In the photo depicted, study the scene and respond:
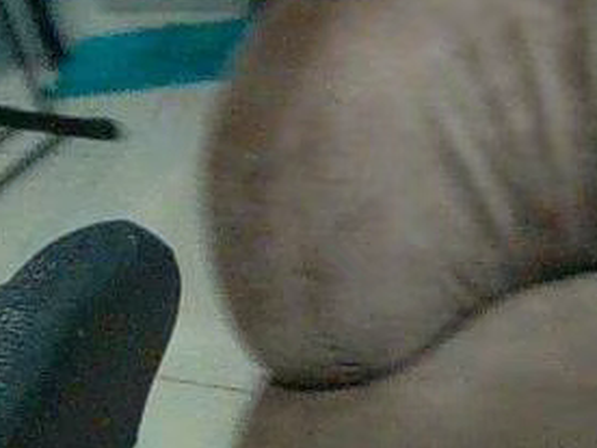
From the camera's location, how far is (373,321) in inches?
25.91

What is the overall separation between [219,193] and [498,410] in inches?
9.87

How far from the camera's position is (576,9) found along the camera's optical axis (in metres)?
0.667

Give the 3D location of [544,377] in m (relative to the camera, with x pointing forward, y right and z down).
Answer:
(0.647, 0.183, 0.114)

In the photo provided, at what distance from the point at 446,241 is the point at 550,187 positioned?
0.330 feet

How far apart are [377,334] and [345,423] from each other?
2.72 inches

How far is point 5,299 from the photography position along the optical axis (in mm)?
80

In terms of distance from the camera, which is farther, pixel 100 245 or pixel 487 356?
pixel 487 356

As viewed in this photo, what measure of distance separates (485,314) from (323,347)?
0.157 m

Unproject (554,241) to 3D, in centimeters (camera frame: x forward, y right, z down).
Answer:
(72.5, 21.4, 1.4)

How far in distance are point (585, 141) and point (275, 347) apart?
291 millimetres

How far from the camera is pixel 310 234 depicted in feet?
2.028

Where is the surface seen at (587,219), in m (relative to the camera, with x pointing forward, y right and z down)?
(0.719, 0.240, -0.004)

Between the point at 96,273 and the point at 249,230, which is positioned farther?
the point at 249,230

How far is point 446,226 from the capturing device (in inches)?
26.62

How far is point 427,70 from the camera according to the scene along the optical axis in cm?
64.8

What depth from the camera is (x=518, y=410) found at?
623mm

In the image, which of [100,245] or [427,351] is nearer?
[100,245]

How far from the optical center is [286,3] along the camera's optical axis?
0.662 metres

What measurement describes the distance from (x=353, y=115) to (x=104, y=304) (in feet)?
1.817

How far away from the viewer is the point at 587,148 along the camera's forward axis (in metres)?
0.691
